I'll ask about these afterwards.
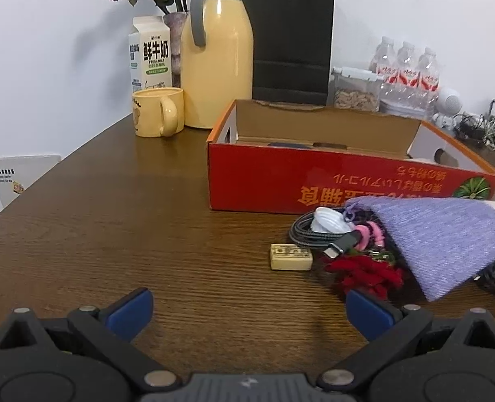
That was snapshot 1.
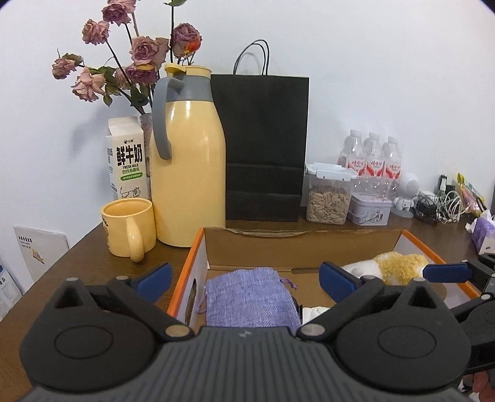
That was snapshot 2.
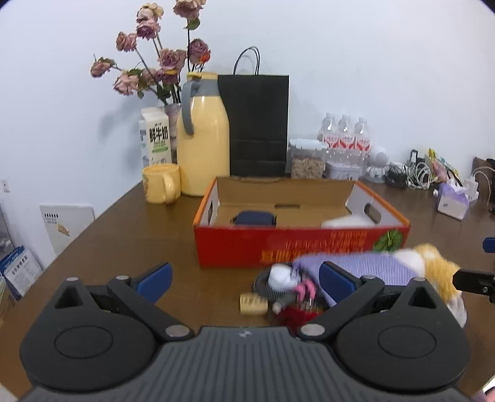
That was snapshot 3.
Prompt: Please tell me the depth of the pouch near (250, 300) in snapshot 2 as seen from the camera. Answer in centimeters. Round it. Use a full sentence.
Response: The estimated depth of the pouch near (250, 300) in snapshot 2 from the camera is 22 cm.

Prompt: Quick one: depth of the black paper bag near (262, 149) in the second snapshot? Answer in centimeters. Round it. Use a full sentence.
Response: Relative to the camera, the black paper bag near (262, 149) in the second snapshot sits at a depth of 49 cm.

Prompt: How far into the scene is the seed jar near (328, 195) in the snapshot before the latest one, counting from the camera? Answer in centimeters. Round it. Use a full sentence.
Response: The seed jar near (328, 195) in the snapshot before the latest one has a depth from the camera of 50 cm.

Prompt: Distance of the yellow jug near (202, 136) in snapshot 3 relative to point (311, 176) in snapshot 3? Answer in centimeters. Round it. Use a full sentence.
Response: As the crow flies, point (311, 176) in snapshot 3 to the yellow jug near (202, 136) in snapshot 3 is 35 cm.

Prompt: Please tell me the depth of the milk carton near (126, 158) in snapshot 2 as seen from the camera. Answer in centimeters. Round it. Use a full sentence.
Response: In camera coordinates, the milk carton near (126, 158) in snapshot 2 has a depth of 43 cm.

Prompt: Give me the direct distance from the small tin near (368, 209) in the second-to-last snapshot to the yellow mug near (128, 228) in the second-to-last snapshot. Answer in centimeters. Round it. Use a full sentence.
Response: A straight line from the small tin near (368, 209) in the second-to-last snapshot to the yellow mug near (128, 228) in the second-to-last snapshot would be 51 cm long.

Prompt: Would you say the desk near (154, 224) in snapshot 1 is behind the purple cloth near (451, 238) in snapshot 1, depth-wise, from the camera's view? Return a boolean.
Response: true

